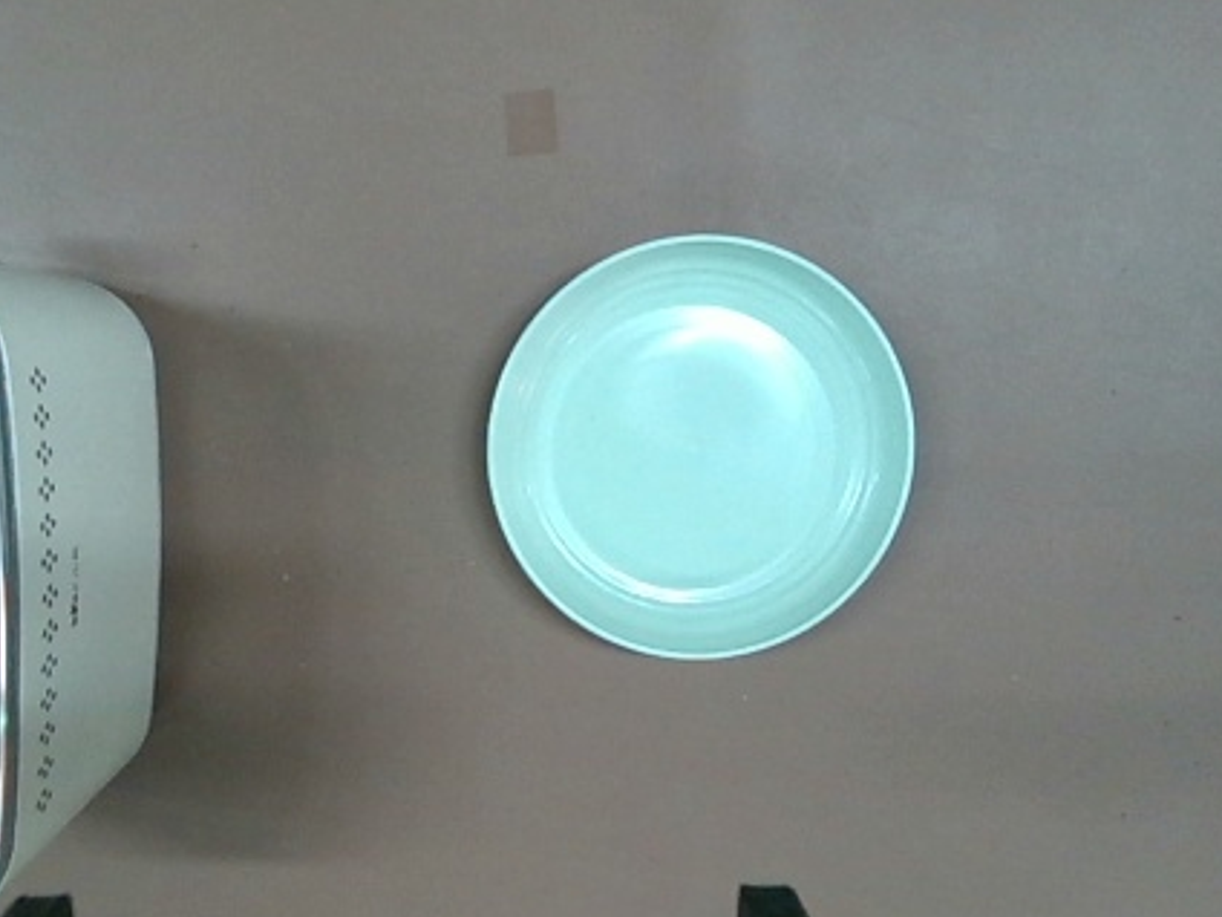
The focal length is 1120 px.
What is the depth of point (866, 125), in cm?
52.8
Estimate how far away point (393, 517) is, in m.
0.552
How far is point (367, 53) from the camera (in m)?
0.529
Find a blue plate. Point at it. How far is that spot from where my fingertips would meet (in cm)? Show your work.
Where the fingertips would meet: pixel (414, 916), depth ~ 16.4 cm
Blue plate: pixel (701, 439), depth ~ 53.7 cm
Ahead = object depth - fingertip depth = 53.7 - 16.4 = 37.3 cm
Right of the fingertips ~ 11.5 cm
Down from the fingertips ~ -8.8 cm
Straight-line distance = sqrt(ahead**2 + right**2 + down**2) = sqrt(37.3**2 + 11.5**2 + (-8.8)**2) = 40.0 cm
